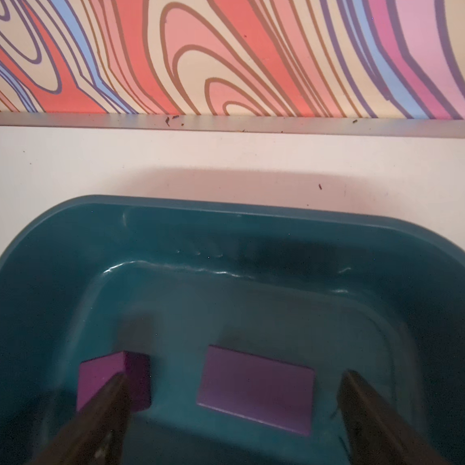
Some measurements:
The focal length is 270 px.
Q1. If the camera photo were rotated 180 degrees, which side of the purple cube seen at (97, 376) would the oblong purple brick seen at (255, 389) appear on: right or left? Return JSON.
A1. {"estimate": "left"}

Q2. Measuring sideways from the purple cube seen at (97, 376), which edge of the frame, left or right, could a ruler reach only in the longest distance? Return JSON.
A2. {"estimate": "right"}

